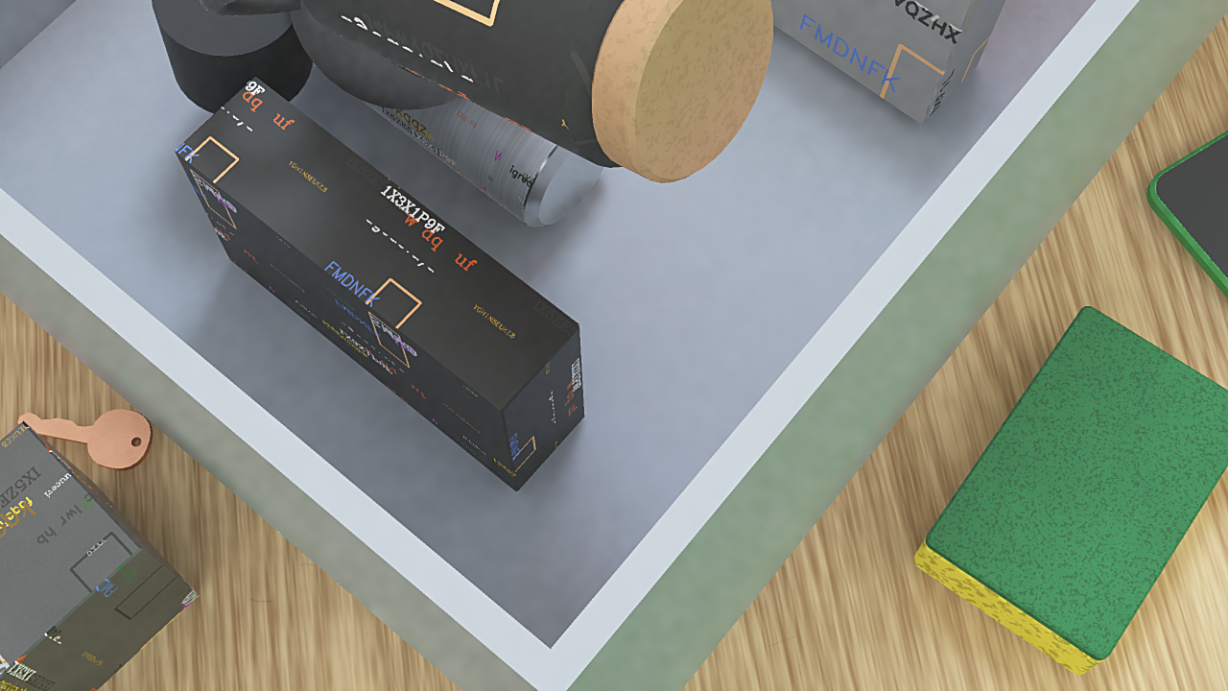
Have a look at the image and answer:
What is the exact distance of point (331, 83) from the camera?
0.674m

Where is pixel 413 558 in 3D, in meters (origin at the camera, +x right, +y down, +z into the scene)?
(-0.047, 0.050, 0.374)

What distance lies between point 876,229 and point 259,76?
250 millimetres

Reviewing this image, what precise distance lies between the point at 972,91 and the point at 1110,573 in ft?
0.713

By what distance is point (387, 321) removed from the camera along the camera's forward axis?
538 mm

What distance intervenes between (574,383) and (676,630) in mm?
138

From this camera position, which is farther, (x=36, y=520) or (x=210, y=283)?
(x=210, y=283)

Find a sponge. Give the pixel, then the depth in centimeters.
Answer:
(1083, 491), 56.7 centimeters

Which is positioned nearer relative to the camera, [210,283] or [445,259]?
[445,259]

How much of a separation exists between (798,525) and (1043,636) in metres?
0.098

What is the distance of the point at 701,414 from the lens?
61.5 cm

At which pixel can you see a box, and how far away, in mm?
[389,282], 543 mm

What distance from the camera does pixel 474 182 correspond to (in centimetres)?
62.7

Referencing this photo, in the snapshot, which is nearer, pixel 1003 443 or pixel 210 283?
pixel 1003 443

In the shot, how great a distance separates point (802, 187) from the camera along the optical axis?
0.650 m

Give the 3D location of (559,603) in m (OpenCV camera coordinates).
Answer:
(-0.020, 0.096, 0.589)

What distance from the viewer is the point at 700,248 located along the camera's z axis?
64.1 cm

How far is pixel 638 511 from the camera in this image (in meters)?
0.601

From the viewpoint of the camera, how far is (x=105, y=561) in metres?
0.528
